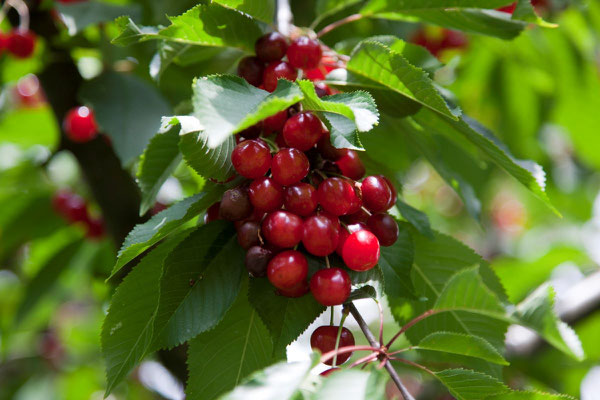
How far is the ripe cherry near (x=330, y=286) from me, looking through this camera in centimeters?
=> 45.4
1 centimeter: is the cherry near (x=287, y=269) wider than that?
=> yes
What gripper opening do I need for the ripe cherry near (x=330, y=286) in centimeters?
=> 1.9
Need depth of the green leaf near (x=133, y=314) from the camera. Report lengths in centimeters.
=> 49.1
